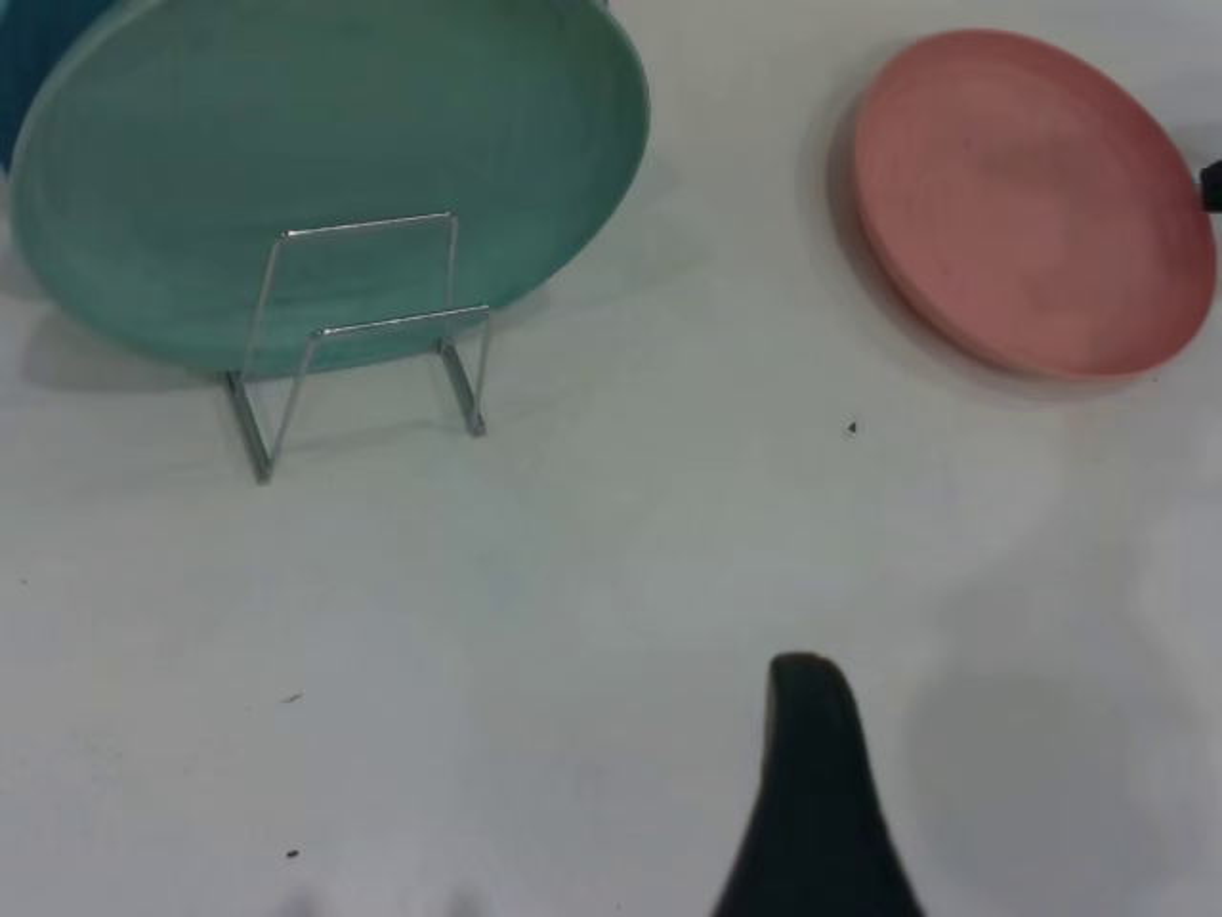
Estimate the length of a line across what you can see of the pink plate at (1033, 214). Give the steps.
Actual span: about 19.9 cm
Edge pixels: (886, 66), (1174, 354)
Span in pixels = sqrt((1174 - 886)^2 + (354 - 66)^2) = 407 px
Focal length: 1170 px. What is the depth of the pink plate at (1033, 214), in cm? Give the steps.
Distance from the camera = focal length * actual span / span in pixels = 1170 * 19.9 / 407 = 57.2 cm
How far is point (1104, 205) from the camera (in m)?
0.610
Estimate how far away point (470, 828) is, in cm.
41.5
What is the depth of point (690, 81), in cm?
56.9
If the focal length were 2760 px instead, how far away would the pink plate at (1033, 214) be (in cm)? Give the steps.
Distance from the camera = focal length * actual span / span in pixels = 2760 * 19.9 / 407 = 134.9 cm
